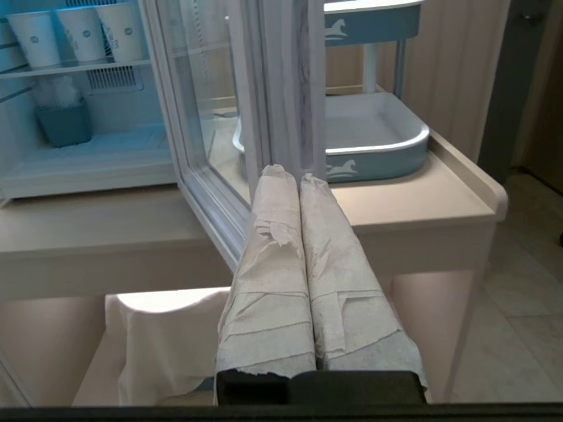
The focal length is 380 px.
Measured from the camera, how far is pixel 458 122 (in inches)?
48.09

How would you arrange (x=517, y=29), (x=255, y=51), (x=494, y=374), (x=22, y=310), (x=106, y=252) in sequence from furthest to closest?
(x=517, y=29) → (x=494, y=374) → (x=22, y=310) → (x=106, y=252) → (x=255, y=51)

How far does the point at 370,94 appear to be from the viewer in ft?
3.043

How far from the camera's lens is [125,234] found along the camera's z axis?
54.6 centimetres

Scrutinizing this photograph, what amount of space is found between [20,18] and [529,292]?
182.7 cm

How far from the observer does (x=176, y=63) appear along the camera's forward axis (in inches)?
20.10

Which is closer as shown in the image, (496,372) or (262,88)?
(262,88)

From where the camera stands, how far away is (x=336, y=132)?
85.8 centimetres

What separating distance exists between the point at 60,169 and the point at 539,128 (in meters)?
2.403

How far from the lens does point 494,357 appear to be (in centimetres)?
135.5

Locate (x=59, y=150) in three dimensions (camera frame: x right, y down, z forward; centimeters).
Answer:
(-42.7, -11.5, 71.0)

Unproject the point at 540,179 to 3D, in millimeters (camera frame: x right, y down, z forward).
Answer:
(1439, -175, 2186)

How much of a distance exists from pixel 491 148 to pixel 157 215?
6.854 feet

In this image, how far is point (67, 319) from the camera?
86.8 centimetres

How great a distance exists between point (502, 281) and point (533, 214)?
50.1 cm

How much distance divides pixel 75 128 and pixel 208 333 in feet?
1.618

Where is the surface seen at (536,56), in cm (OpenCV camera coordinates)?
(129.1, -78.3, 198.9)

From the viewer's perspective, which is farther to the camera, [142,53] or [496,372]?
[496,372]

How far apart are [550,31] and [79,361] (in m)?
2.434

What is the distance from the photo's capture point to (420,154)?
0.660 metres

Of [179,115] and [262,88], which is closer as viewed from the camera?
[262,88]

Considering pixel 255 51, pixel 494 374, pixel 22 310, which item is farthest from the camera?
pixel 494 374

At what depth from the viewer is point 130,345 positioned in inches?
31.33
